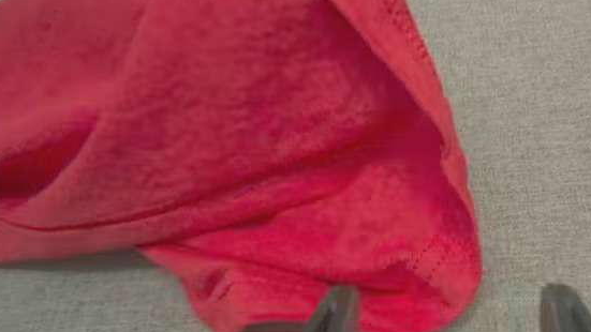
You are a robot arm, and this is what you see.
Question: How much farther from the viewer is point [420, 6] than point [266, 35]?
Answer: 10.3 centimetres.

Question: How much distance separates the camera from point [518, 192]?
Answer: 15.3 centimetres.

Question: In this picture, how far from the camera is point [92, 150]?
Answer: 15.2 centimetres.

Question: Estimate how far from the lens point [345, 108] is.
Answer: 13.6 centimetres.

